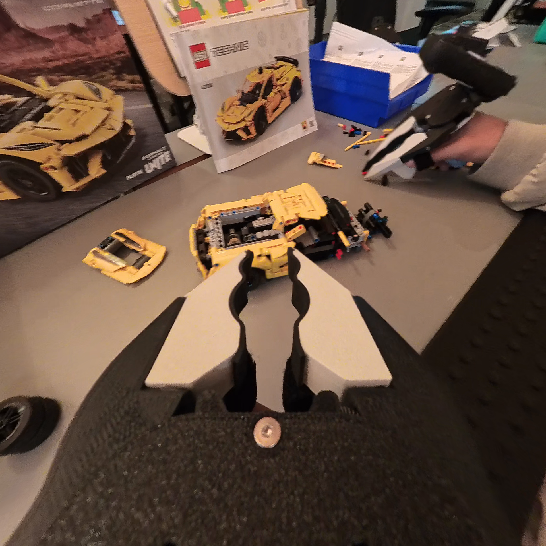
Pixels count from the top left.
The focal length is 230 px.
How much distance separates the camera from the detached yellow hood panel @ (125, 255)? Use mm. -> 330
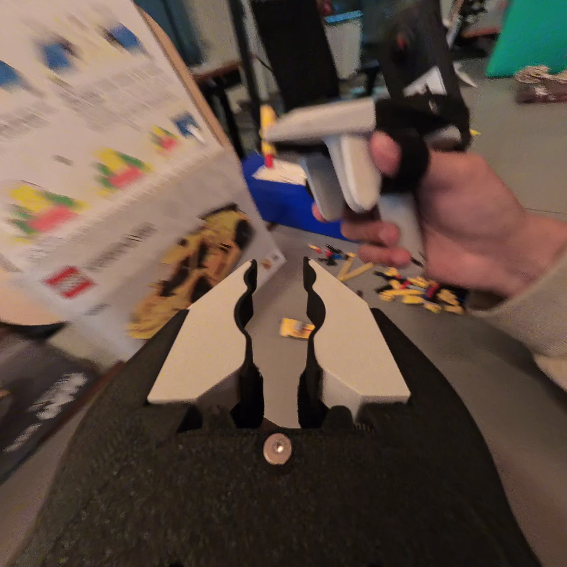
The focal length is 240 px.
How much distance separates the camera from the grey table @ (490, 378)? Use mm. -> 247
